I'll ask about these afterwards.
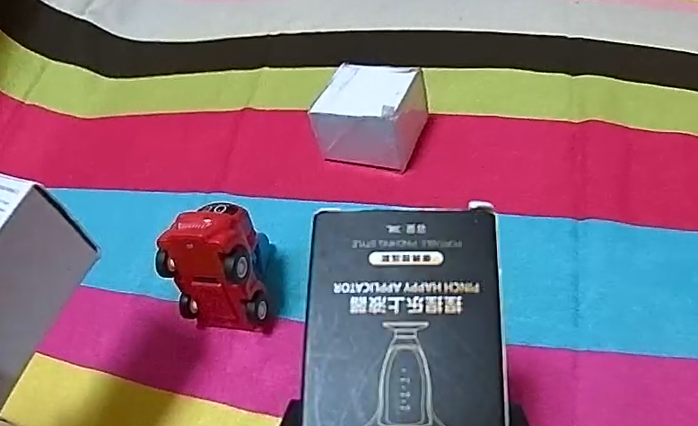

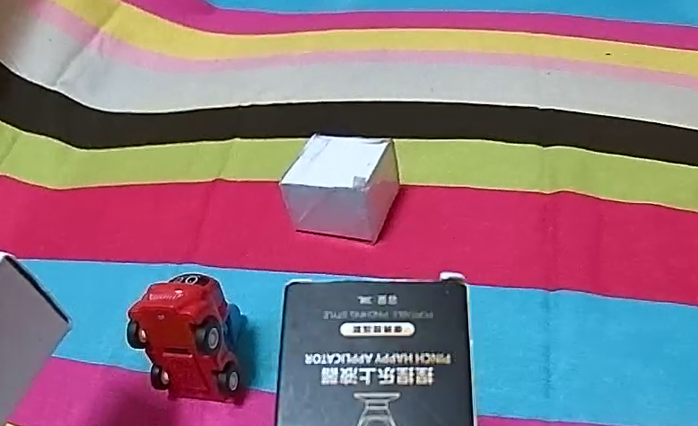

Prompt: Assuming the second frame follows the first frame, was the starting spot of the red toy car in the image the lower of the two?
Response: no

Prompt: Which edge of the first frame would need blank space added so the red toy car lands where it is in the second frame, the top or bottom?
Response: top

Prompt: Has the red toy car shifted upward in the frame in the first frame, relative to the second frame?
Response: yes

